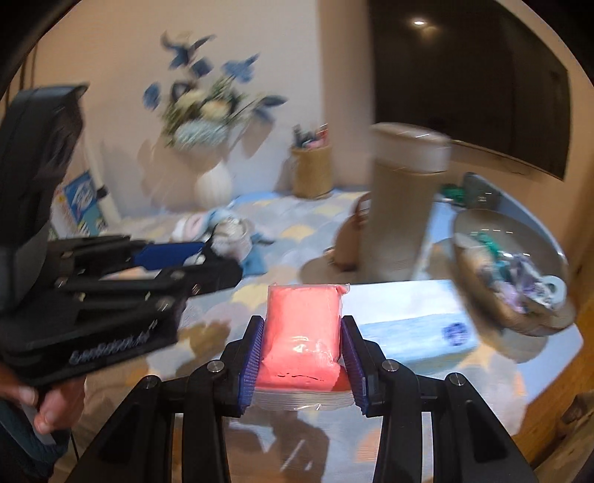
Pick the nearer of the plastic-wrapped coral-pink soft block at column 303, row 334 and the spot at column 105, row 232.
=> The plastic-wrapped coral-pink soft block at column 303, row 334.
What is the distance between the camera and the spot at column 287, row 91, in inches? A rough figure will do. Spell it out.
=> Sixteen inches.
Report the point-to-point distance between the spot at column 419, row 227 and the plastic-wrapped coral-pink soft block at column 303, row 334. Give it in inches. A rough figure will do. Spell it out.
=> Six inches.
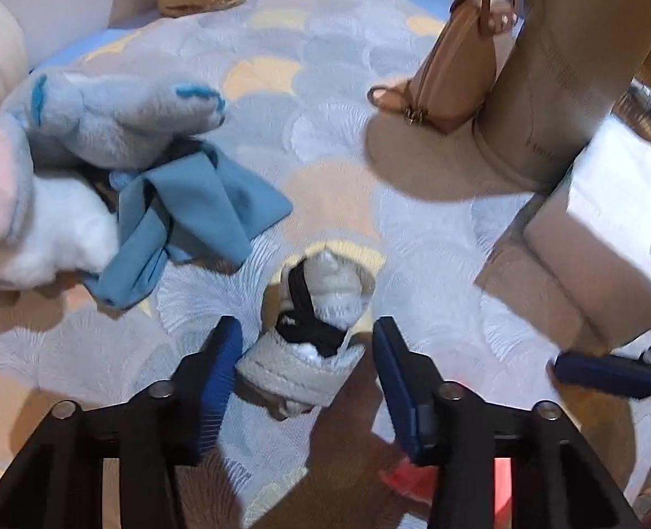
Pick the nearer of the blue cloth at column 192, row 211 and the tan handbag at column 459, row 55.
=> The blue cloth.
What is the distance between the camera and the spot at column 395, row 283, in inches? A rough figure will do. Spell it out.
=> Six inches.
Report the point-to-point distance between the tan handbag at column 459, row 55 and the blue cloth at column 192, row 211. Give it in inches. A rough figure will do. Spell it out.
=> Six inches.
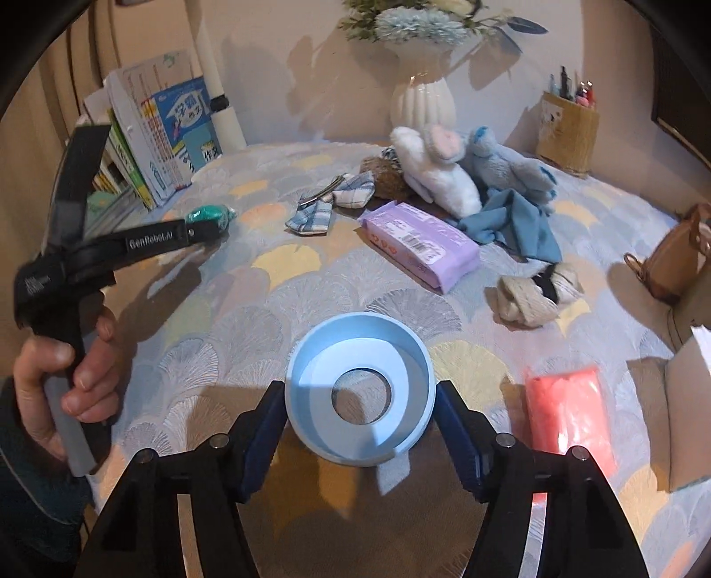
Pick the nearer of the pink packet at column 567, row 411 and the purple tissue pack at column 418, row 242.
=> The pink packet.
What is the distance between the camera and the blue cloth at column 520, row 225, in inches? A rough figure will do. Spell it out.
=> Six inches.
Report the point-to-point distance between the pink packet at column 567, row 411 and the purple tissue pack at column 418, row 242. Give it in inches. A rough figure will do. Spell it out.
=> Five inches.
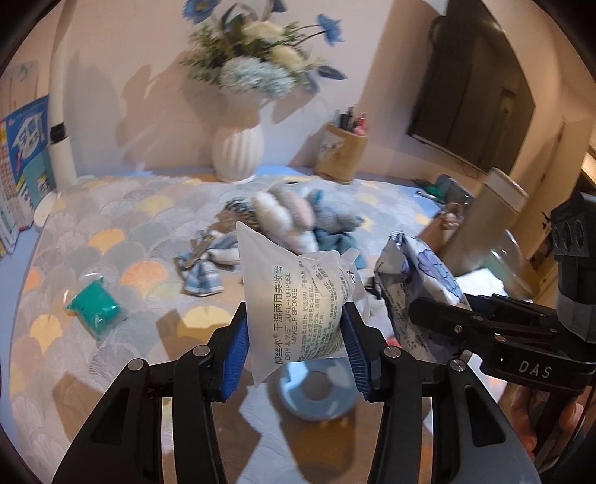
Pick the nearer of the pen holder at column 341, row 155 and the blue tape roll at column 316, row 391.
=> The blue tape roll.
What is the distance between the camera and the spot at column 294, row 275, in inches? A rough figure will do. Spell it out.
=> Four inches.
Report the point-to-point distance between the blue tape roll at column 316, row 391 and the spot at column 192, row 266. Give it in inches. A rough figure will do. Spell it out.
=> Seven inches.
